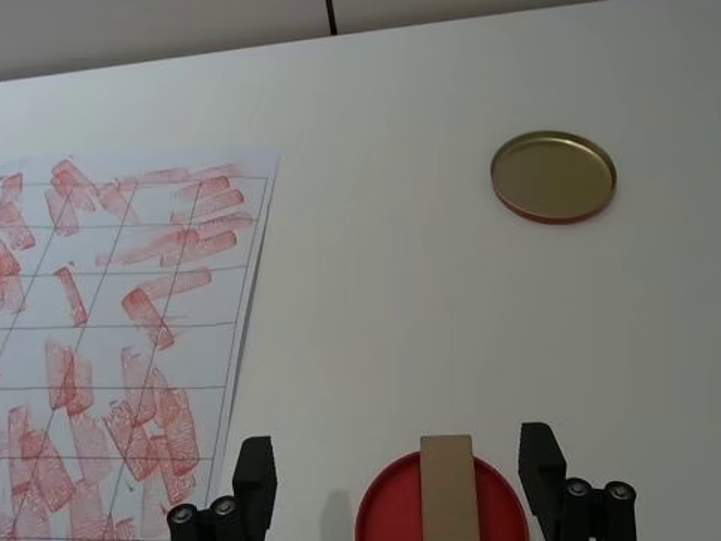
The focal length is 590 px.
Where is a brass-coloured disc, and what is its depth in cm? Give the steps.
Location: (554, 179)
Endpoints: (490, 178), (615, 178)
Size in the image = 615 - 490 = 125 px
Actual size ≈ 6.6 cm
Depth = focal length × actual size / size in the image = 590 × 6.6 / 125 = 31.2 cm
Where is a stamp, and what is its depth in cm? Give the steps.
Location: (446, 498)
Endpoints: (422, 504), (477, 501)
Size in the image = √((477 - 422)² + (504 - 501)²) = 55 px
Actual size ≈ 1.8 cm
Depth = focal length × actual size / size in the image = 590 × 1.8 / 55 = 19.3 cm
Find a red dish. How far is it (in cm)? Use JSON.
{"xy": [385, 528], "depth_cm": 22.5}
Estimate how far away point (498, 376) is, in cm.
26.2
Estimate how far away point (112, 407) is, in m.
0.265
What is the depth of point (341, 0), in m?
0.392
